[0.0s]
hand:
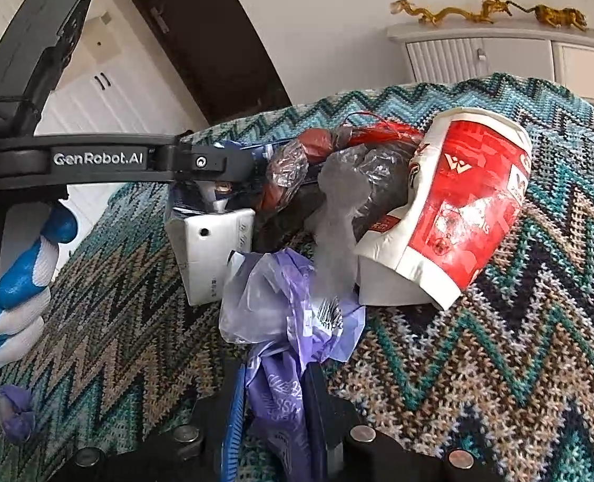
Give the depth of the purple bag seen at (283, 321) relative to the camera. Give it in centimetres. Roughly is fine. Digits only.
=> 11
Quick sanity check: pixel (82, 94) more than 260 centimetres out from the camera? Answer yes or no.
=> no
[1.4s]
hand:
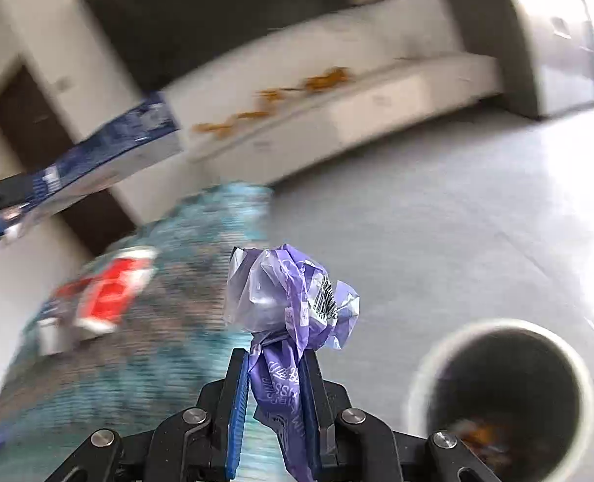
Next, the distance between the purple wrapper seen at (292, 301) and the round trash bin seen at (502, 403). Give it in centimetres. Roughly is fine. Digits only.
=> 47
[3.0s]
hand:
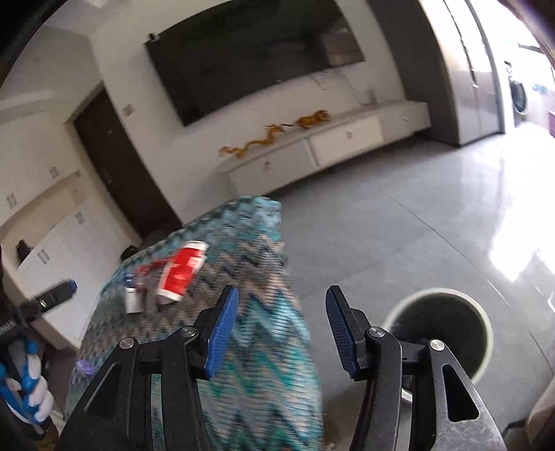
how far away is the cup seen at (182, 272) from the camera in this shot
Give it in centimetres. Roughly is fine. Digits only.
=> 35
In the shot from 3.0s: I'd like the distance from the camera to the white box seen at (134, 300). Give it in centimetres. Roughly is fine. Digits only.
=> 34
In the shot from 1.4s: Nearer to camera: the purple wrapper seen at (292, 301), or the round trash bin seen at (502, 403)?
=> purple wrapper
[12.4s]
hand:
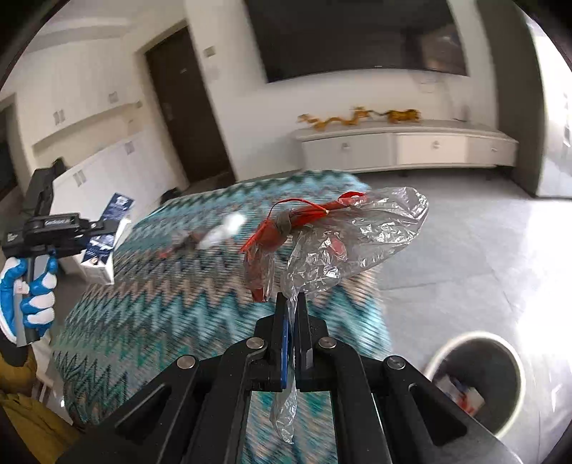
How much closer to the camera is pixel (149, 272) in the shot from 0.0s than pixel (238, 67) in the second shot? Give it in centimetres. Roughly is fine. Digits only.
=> 115
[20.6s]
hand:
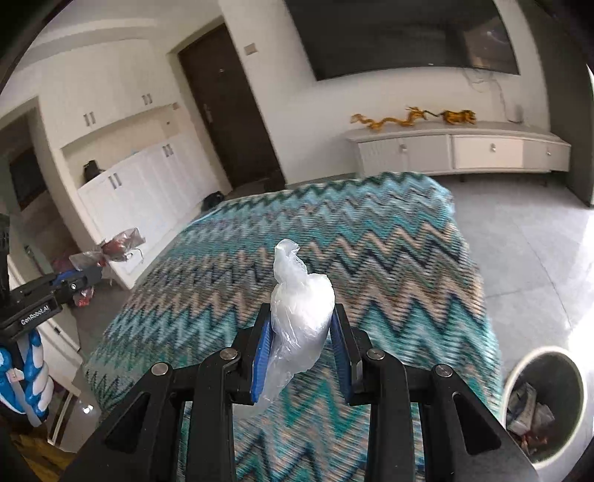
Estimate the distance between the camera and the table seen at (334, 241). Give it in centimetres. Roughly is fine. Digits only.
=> 33
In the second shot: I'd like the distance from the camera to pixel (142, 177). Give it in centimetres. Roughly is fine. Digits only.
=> 157
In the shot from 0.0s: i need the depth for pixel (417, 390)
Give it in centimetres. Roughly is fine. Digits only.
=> 11
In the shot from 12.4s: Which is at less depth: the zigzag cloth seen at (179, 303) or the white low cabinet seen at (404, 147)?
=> zigzag cloth
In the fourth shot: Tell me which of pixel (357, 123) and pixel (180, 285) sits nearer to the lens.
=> pixel (180, 285)
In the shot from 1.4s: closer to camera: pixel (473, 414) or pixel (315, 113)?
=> pixel (473, 414)
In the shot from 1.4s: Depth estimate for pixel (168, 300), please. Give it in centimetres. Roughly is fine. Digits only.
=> 30
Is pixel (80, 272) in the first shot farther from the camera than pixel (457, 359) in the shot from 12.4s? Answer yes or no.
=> no
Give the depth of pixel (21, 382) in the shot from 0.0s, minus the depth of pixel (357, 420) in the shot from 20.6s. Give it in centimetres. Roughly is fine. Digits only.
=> 7
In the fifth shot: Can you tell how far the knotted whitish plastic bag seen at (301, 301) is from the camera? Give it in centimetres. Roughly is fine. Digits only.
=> 11
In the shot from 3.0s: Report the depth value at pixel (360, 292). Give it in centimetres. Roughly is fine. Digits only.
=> 74
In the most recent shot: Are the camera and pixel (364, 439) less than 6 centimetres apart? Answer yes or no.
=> no
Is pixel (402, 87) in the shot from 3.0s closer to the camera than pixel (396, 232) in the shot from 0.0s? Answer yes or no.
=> no
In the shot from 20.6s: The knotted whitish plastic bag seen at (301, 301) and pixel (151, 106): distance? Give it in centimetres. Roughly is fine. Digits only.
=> 263
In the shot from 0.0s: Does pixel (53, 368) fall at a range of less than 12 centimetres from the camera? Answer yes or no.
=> no
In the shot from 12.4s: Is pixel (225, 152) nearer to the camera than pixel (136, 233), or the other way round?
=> pixel (136, 233)
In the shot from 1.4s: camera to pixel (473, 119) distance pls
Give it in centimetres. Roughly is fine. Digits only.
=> 147
